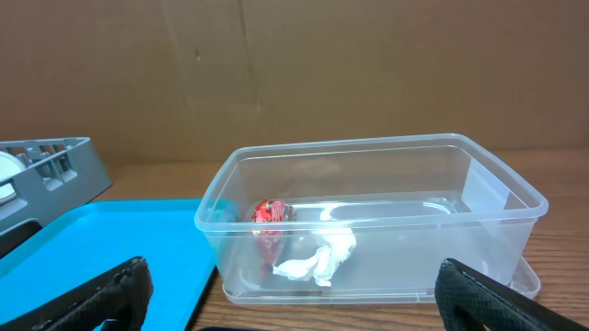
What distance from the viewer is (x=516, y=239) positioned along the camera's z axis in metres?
0.255

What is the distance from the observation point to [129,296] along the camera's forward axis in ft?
0.273

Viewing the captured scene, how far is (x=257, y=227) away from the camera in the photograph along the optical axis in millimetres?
259

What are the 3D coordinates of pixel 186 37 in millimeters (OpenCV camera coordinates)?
(-200, -240, 562)

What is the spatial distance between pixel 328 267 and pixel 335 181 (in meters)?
0.177

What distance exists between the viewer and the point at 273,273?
29.5 centimetres

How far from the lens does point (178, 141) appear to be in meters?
0.665

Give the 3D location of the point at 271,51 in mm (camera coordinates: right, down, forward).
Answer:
(-37, -210, 552)

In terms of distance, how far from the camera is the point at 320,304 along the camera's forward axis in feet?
0.986

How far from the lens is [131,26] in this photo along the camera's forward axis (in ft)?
1.856

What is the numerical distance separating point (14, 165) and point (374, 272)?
1.843 feet

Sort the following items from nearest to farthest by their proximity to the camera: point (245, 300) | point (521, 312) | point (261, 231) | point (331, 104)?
1. point (521, 312)
2. point (261, 231)
3. point (245, 300)
4. point (331, 104)

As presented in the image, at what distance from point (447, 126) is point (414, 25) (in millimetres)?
199

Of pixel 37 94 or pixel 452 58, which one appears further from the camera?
pixel 37 94

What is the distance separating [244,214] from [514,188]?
0.322 m

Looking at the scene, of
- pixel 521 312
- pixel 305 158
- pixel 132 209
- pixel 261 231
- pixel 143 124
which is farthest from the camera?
pixel 143 124

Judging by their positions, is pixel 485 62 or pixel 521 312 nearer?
pixel 521 312

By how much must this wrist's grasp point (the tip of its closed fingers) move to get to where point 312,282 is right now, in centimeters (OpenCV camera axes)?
(2.1, 8.6, 20.8)

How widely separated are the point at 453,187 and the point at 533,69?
0.957 ft

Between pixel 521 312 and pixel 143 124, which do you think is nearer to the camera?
pixel 521 312

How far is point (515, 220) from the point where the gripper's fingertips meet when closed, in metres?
0.233

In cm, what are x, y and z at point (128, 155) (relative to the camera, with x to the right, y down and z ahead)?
(-38.7, -2.0, 70.2)

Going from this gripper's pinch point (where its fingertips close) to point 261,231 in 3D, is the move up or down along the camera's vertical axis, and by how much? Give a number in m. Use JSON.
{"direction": "down", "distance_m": 0.023}

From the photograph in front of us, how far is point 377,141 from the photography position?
408 mm

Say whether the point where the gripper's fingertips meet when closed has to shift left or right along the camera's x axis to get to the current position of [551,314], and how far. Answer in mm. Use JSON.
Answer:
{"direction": "right", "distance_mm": 53}

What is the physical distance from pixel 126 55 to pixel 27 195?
0.309m

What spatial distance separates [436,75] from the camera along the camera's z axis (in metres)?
0.534
